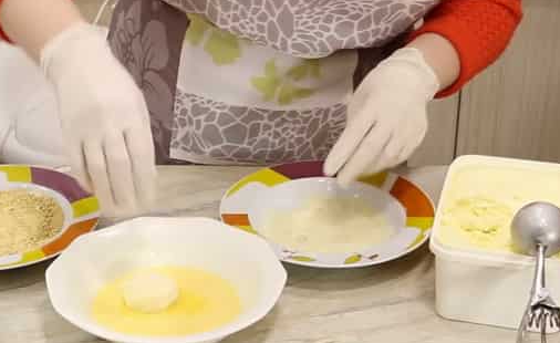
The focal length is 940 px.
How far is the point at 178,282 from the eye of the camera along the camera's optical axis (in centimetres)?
86

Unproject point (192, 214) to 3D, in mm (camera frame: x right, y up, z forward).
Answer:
(-94, -46, 1002)

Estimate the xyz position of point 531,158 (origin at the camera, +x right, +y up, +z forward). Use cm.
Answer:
(52, 3, 199)

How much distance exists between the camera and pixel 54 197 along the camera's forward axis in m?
1.00

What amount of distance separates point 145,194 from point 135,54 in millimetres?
385

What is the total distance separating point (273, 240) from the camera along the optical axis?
3.09 feet

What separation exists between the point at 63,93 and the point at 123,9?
0.39m

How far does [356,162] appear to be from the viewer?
3.14 ft

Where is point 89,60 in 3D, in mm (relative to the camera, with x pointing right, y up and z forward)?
(-172, 100, 838)

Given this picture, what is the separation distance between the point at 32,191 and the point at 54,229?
9cm

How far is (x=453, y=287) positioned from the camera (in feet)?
2.72

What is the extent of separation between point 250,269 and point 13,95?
2.62 ft

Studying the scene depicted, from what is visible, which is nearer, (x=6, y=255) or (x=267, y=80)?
(x=6, y=255)

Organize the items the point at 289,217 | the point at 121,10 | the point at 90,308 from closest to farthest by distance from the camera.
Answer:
the point at 90,308 < the point at 289,217 < the point at 121,10

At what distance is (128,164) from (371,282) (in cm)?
26

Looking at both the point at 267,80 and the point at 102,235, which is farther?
the point at 267,80

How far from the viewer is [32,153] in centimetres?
141

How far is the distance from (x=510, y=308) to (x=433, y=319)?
0.07 meters

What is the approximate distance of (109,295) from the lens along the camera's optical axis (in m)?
0.84

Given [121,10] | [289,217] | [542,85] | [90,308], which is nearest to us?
[90,308]

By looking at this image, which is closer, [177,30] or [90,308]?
[90,308]

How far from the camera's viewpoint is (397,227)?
96 centimetres

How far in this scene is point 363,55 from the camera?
1.14m
